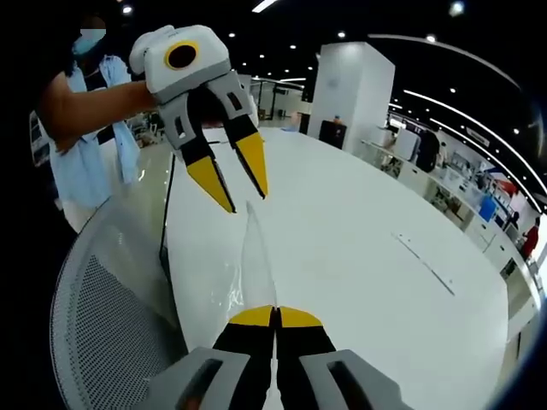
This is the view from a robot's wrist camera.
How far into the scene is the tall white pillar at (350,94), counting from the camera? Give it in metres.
2.103 m

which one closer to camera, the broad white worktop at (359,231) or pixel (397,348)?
pixel (397,348)

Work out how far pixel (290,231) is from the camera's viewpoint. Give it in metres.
0.425 m

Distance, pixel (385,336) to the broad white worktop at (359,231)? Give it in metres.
0.297 m

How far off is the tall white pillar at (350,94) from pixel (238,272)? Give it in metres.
2.937 m

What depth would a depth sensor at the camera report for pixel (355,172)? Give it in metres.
0.867 m

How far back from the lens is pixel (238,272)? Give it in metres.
0.316 m

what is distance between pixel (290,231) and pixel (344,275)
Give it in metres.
0.162 m

